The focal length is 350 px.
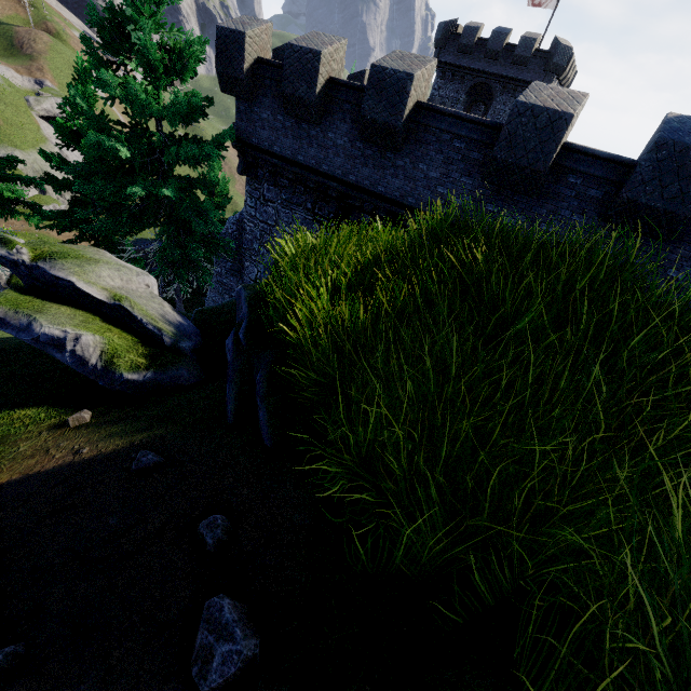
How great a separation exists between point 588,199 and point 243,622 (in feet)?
34.6

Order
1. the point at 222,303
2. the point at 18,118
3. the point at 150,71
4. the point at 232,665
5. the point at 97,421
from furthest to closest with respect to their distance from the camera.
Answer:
the point at 18,118 → the point at 150,71 → the point at 222,303 → the point at 97,421 → the point at 232,665

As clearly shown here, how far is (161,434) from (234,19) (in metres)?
14.3

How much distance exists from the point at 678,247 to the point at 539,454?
908cm

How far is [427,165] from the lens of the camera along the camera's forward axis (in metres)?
10.0

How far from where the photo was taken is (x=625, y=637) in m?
1.14

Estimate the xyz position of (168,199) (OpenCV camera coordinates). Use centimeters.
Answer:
(-606, -502, 1185)

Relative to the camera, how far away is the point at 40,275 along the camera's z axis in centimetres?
489

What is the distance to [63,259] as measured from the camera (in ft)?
16.1

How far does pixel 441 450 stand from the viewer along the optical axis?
2.30 metres

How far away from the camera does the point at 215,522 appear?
2.13 metres

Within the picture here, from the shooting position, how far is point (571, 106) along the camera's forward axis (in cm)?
778

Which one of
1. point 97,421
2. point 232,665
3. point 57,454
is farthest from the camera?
point 97,421

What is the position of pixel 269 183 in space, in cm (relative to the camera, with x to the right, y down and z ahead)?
(-300, -640, 1362)

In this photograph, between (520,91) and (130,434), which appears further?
(520,91)

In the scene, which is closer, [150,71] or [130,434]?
[130,434]

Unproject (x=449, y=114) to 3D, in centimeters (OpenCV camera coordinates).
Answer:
(279, -618, 927)

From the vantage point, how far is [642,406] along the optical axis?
242 cm

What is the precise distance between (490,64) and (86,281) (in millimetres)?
39186

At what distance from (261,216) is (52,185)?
876cm

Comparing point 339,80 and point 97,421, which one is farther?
point 339,80

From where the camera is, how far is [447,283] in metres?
3.64

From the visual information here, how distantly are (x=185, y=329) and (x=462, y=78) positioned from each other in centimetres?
3911
